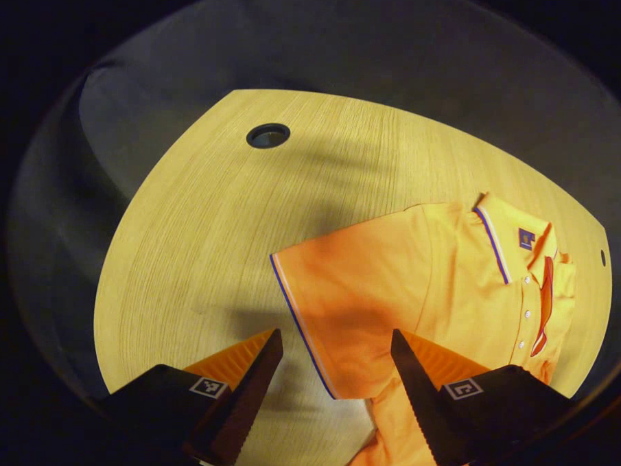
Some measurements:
Q: Camera-to-outspread sleeve at (337, 298) range?
A: 16.7 cm
Q: Which of these two is further from the camera: the spot at pixel (204, 353), the spot at pixel (171, 222)?
A: the spot at pixel (171, 222)
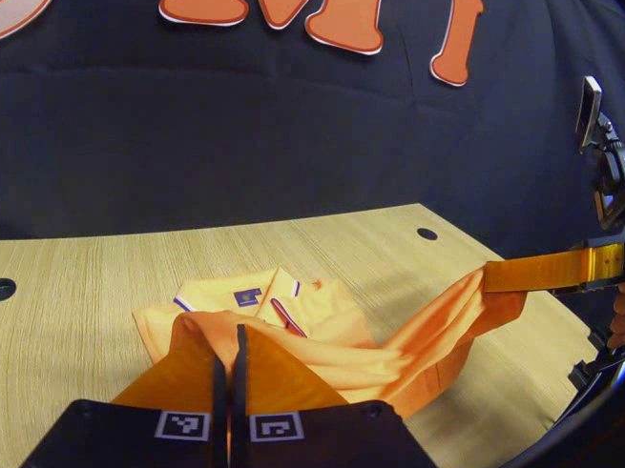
Q: Camera-to-orange polo shirt at (325, 327) range?
A: 37.9 cm
Q: Which of these two is further from the camera: the collar at (249, 294), the wooden table at (49, 327)?
A: the collar
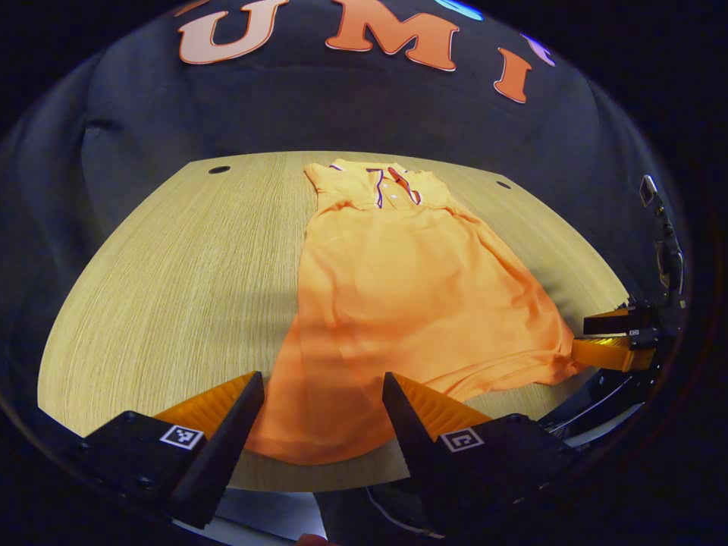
Q: Camera-to-spot at pixel (390, 162) range?
A: 60.4 cm
Q: Which of these two is further from the camera: the orange polo shirt at (400, 288), the spot at pixel (356, 388)?
A: the orange polo shirt at (400, 288)
